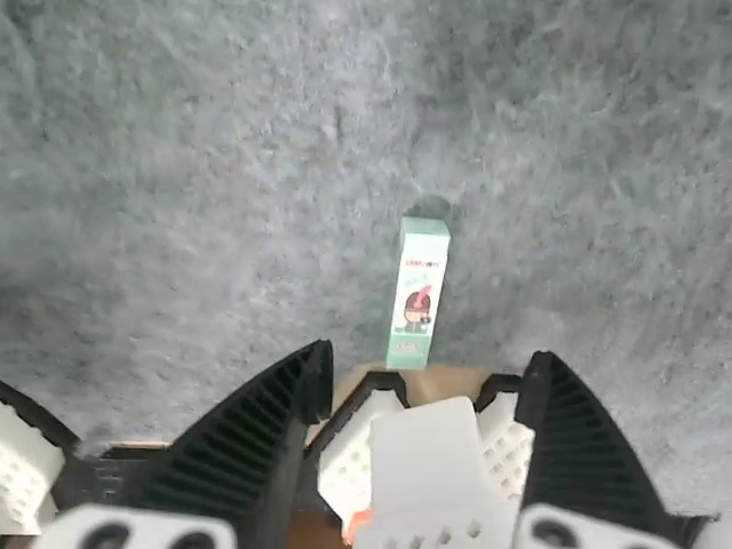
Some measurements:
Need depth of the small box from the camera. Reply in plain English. Estimated at 18.1 cm.
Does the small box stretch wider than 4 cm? No
